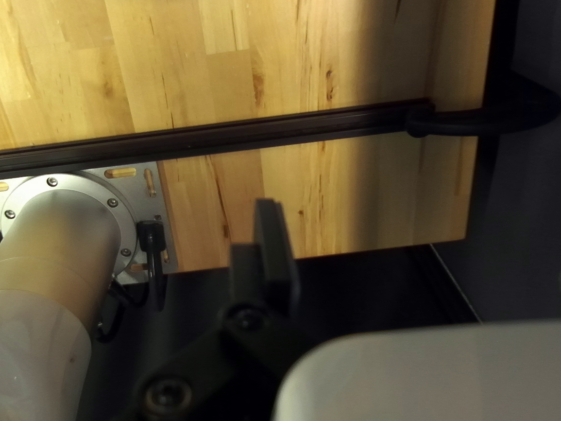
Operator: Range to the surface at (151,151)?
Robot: approximately 43.7 cm
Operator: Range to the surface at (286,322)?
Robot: approximately 10.3 cm
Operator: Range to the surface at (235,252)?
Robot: approximately 13.2 cm
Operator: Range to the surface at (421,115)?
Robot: approximately 43.8 cm
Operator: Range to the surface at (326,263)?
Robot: approximately 65.7 cm
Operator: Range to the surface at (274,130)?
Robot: approximately 44.7 cm
